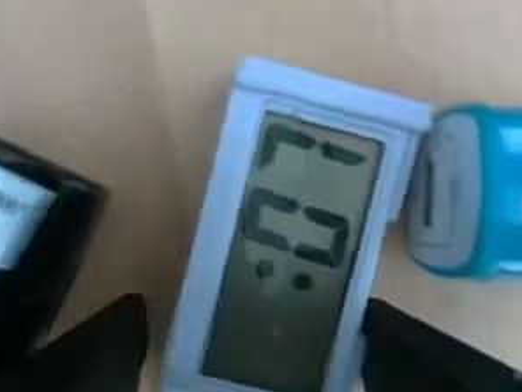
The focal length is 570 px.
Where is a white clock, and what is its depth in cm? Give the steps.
Location: (320, 136)
Edges: (197, 233), (372, 279)
Size in the image = sqrt((372 - 197)^2 + (279 - 233)^2) = 181 px
Actual size: about 2.9 cm
Distance from the camera = focal length * actual size / size in the image = 570 * 2.9 / 181 = 9.1 cm
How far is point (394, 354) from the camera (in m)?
0.09
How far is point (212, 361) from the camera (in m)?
0.09
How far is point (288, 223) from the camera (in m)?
0.09
